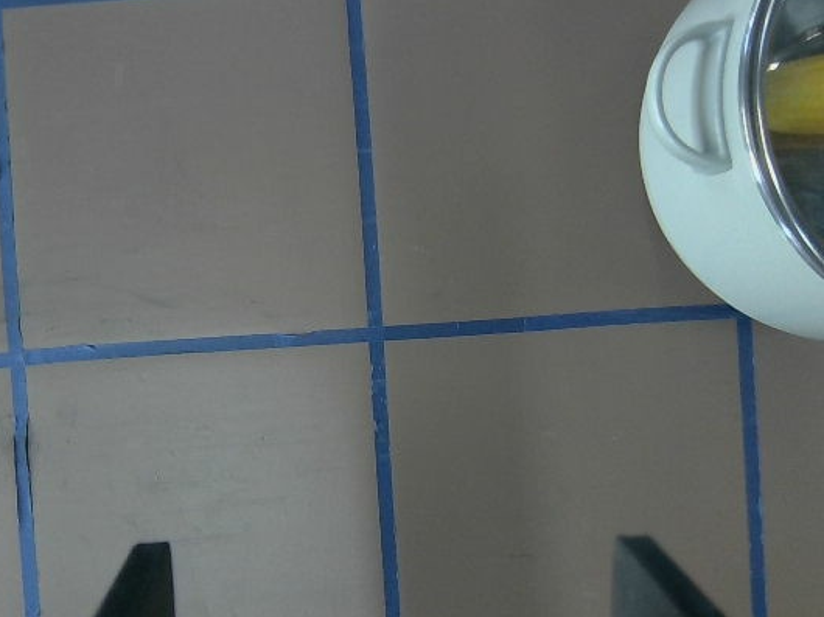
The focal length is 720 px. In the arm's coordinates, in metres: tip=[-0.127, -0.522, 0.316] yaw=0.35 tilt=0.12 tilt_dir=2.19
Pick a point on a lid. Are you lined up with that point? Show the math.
Lid: at (784, 84)
Spot straight below the gripper: (365, 390)
Error right in the image ≈ 0.227 m
Error up in the image ≈ 0.174 m
Image right, in the arm's axes = (cos(yaw), sin(yaw)) = (cos(0.35), sin(0.35)) = (0.939, 0.343)
Image up, in the arm's axes = (-sin(yaw), cos(yaw)) = (-0.343, 0.939)
Move = error right × image right + error up × image up = 0.227 × (0.939, 0.343) + 0.174 × (-0.343, 0.939) = (0.153, 0.241) m
Goal = tip + move = (-0.127, -0.522) + (0.153, 0.241) = (0.026, -0.281) m
Length of the move = √(0.153² + 0.241²) = 0.285 m
Lined up (within 0.02 m)? 0.285 ≥ 0.02, so no
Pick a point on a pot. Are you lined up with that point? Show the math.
Pot: at (733, 115)
Spot straight below the gripper: (365, 390)
Error right in the image ≈ 0.174 m
Error up in the image ≈ 0.145 m
Image right, in the arm's axes = (cos(yaw), sin(yaw)) = (cos(0.35), sin(0.35)) = (0.939, 0.343)
Image up, in the arm's axes = (-sin(yaw), cos(yaw)) = (-0.343, 0.939)
Move = error right × image right + error up × image up = 0.174 × (0.939, 0.343) + 0.145 × (-0.343, 0.939) = (0.114, 0.196) m
Goal = tip + move = (-0.127, -0.522) + (0.114, 0.196) = (-0.013, -0.326) m
Length of the move = √(0.114² + 0.196²) = 0.227 m
Lined up (within 0.02 m)? 0.227 ≥ 0.02, so no
